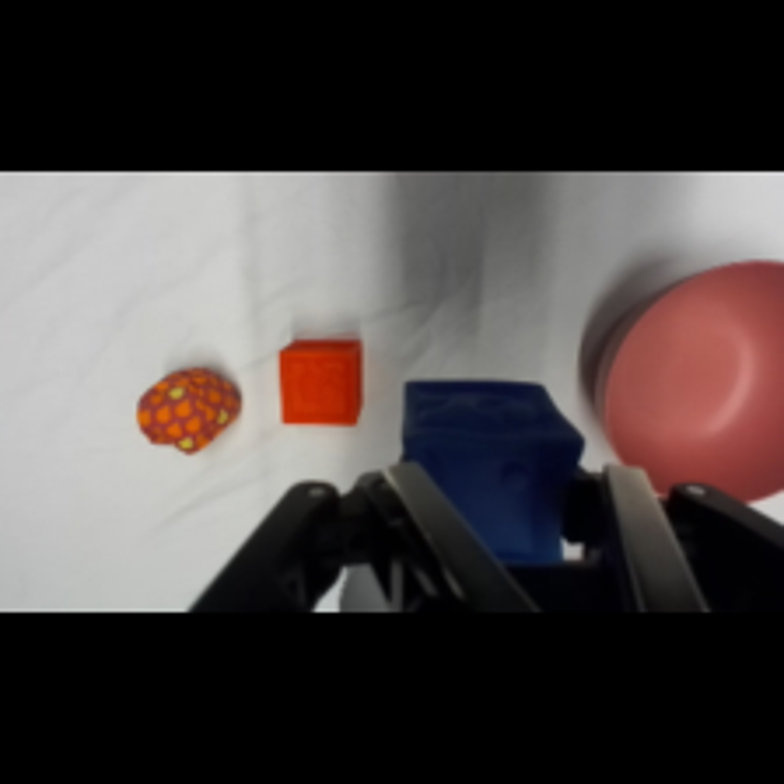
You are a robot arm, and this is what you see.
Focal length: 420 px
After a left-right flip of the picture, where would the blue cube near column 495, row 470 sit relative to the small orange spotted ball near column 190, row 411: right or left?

Left

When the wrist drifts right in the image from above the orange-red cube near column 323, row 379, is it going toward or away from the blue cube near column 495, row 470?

Toward

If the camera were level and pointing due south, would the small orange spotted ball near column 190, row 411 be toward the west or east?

East

